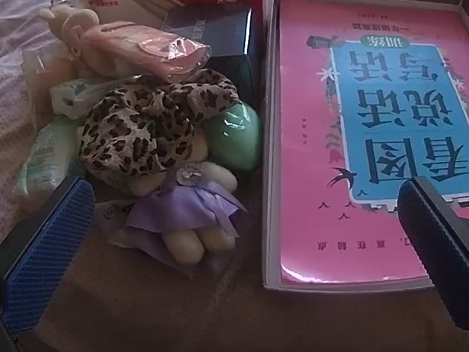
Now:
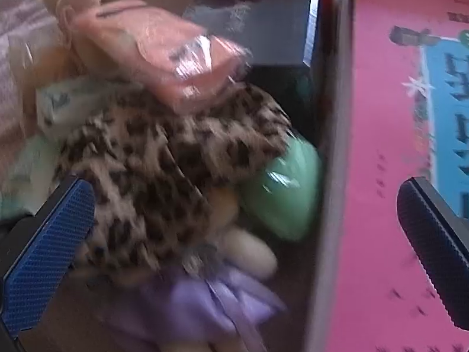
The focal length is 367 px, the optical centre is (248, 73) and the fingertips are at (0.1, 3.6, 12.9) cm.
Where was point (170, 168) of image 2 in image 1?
[171, 105]
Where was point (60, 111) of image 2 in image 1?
[80, 94]
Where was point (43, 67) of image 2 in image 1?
[53, 73]
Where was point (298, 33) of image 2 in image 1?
[239, 36]
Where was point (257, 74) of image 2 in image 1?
[214, 62]
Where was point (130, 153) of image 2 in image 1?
[140, 107]
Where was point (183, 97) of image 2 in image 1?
[173, 72]
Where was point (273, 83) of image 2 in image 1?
[225, 68]
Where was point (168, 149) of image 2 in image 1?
[168, 96]
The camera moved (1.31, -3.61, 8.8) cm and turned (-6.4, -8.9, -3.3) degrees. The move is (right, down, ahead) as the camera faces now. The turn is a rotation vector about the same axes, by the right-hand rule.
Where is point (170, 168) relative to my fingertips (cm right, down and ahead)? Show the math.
In image 1: (171, 105)
Lens distortion: small
Corrected for the turn = (171, 105) rotated by (6.4, 8.9, 3.3) degrees = (229, 61)
Disparity in y = 61 - 168 = -107 px
Pixels from centre = 61 - 73 = -12 px
Depth = (focal length * move down - pixels from centre * move ahead) / disparity = (367 * (-3.61) - (-12) * 8.8) / (-107) = (-1324.87 - (-105.6)) / (-107) = -1219.27 / (-107) = 11.4 cm
Right of the camera = (x - centre x) * depth / focal length = (170 - 248) * 11.4 / 367 = -2.4 cm
Down from the camera = (y - centre y) * depth / focal length = (168 - 73) * 11.4 / 367 = 3.0 cm
Offset = (right, down, depth) - fingertips = (-2.4, 3.0, 11.4) - (0.1, 3.6, 12.9) = (-2.5, -0.6, -1.5) cm
Between the fingers? maybe
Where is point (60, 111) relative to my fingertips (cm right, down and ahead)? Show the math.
In image 1: (80, 94)
Lens distortion: significant, but it mostly cancels in the depth
Corrected for the turn = (80, 94) rotated by (6.4, 8.9, 3.3) degrees = (145, 45)
Disparity in x = 145 - 60 = 85 px
Pixels from centre = 145 - 248 = -103 px
Depth = (focal length * move right - pixels from centre * move ahead) / disparity = (367 * 1.31 - (-103) * 8.8) / 85 = (480.77 - (-906.4)) / 85 = 1387.17 / 85 = 16.3 cm
Right of the camera: about -9.2 cm
Down from the camera: about 1.9 cm
Offset = (right, down, depth) - fingertips = (-9.2, 1.9, 16.3) - (0.1, 3.6, 12.9) = (-9.3, -1.7, 3.4) cm
Between the fingers? no
